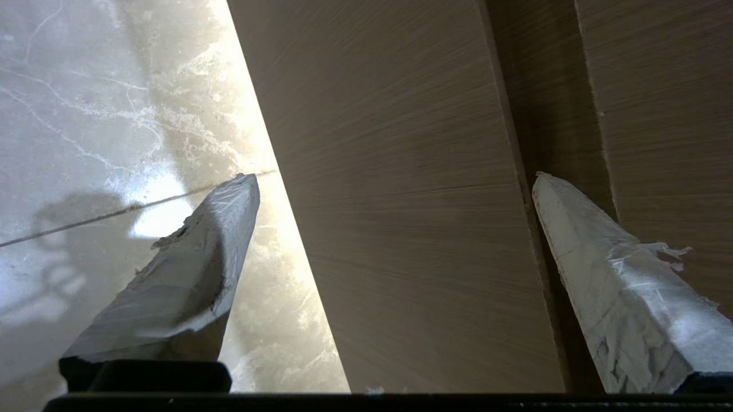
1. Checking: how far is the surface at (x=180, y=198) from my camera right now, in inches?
19.2 inches
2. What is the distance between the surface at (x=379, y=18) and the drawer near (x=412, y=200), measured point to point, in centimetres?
8.8 centimetres
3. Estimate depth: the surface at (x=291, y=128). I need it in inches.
11.1 inches
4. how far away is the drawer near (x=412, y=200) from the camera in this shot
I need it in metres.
0.189 metres
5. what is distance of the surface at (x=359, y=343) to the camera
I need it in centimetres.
30.3 centimetres
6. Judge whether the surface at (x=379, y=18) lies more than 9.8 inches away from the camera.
no
